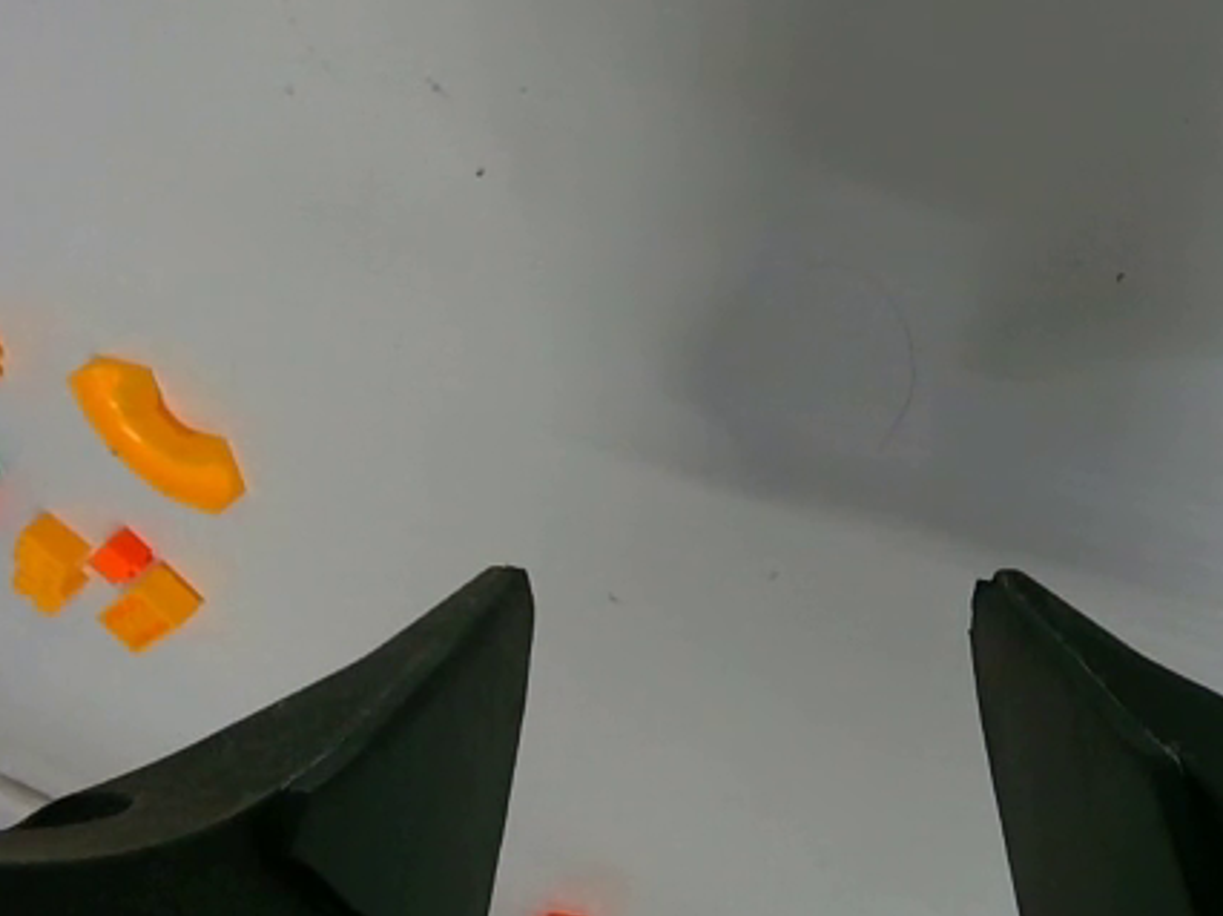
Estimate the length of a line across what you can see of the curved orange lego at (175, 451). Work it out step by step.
Physical size: about 4.3 cm
Endpoints: (83, 367), (229, 501)
Apparent size = sqrt((229 - 83)^2 + (501 - 367)^2) = 198 px
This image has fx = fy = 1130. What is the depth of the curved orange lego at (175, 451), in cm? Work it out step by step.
Distance from the camera = focal length * physical size / apparent size = 1130 * 4.3 / 198 = 24.5 cm
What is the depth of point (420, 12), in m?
0.171
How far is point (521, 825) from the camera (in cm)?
31.1
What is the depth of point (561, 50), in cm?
16.5
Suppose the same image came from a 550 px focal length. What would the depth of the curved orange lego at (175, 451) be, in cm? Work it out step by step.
Distance from the camera = focal length * physical size / apparent size = 550 * 4.3 / 198 = 11.9 cm
